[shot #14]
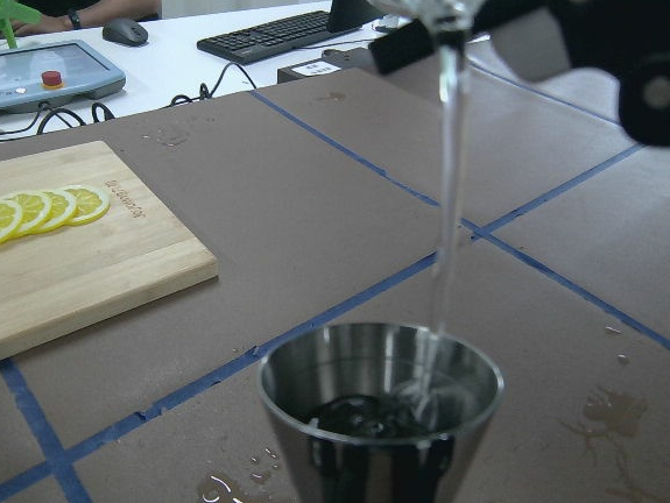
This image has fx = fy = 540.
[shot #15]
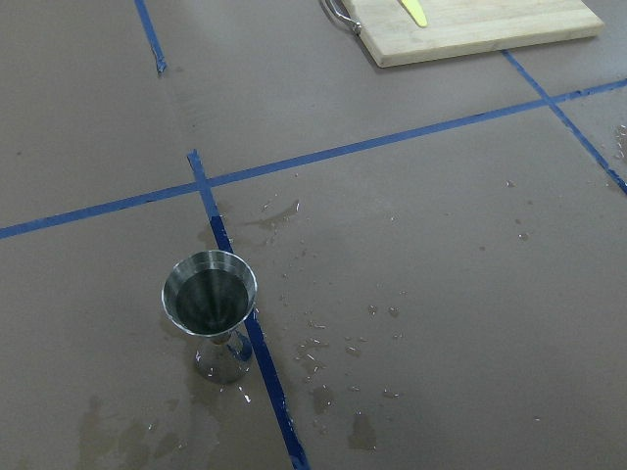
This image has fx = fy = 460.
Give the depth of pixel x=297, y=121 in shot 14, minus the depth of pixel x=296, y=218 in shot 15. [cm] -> 28.4 centimeters
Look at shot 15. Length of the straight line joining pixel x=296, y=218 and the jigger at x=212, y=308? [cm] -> 15.3 centimeters
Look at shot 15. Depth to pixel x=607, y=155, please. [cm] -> 48.5 centimeters
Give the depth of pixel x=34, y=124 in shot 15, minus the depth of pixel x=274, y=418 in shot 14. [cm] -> 29.2 centimeters
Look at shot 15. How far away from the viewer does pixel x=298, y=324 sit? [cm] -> 35.0 centimeters
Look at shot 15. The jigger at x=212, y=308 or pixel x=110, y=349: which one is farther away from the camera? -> pixel x=110, y=349
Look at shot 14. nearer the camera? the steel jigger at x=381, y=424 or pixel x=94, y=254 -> the steel jigger at x=381, y=424
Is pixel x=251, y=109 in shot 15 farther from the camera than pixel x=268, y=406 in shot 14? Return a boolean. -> true
